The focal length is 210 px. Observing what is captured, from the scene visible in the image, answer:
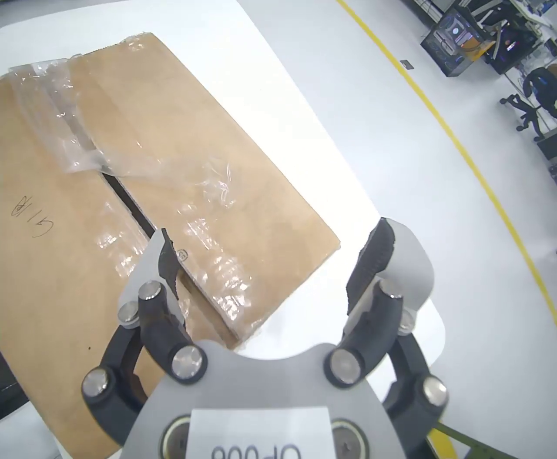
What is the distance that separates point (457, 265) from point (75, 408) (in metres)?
1.810

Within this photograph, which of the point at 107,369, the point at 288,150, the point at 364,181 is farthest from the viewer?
the point at 364,181

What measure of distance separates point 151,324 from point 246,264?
98 mm

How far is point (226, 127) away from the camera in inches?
7.91

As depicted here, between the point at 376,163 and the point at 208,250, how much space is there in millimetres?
1469

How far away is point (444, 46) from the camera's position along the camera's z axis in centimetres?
184.2

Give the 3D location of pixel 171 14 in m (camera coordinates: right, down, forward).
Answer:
(-0.222, -0.496, 0.456)

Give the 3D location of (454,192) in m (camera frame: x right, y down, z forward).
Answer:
(1.414, -0.237, 1.465)

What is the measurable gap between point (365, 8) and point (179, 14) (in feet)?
8.616

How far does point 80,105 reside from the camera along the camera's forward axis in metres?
0.176

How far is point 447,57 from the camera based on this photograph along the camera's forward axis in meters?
1.864

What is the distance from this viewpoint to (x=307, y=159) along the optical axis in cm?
41.2

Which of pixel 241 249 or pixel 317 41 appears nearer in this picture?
pixel 241 249

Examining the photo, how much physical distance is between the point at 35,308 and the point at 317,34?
7.351 ft

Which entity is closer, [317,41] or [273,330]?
[273,330]

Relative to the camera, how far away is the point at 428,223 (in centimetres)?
131.8

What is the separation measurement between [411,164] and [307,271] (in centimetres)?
167.2

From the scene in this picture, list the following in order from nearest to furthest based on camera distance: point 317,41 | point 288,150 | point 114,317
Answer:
point 114,317 → point 288,150 → point 317,41

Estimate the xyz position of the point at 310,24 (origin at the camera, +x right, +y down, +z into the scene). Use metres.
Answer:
(0.365, -1.661, 1.615)

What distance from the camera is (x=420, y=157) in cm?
147.4

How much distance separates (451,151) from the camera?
1605 mm

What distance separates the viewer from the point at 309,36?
1562 millimetres

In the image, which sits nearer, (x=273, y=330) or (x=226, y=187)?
(x=226, y=187)
